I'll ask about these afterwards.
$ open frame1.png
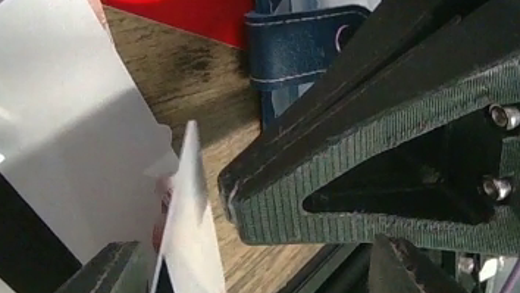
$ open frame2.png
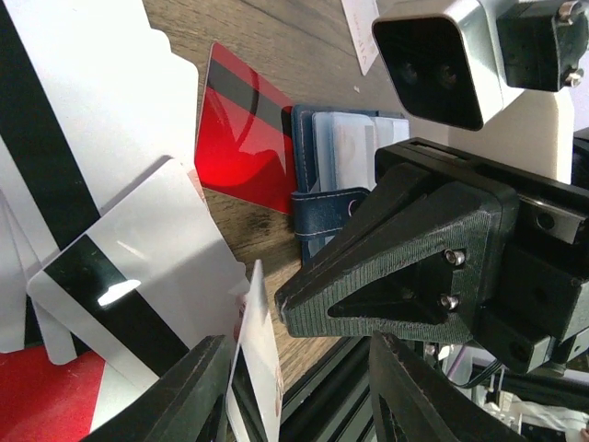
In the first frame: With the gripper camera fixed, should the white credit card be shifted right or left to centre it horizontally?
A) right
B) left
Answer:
A
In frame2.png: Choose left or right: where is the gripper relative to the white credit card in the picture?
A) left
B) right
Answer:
B
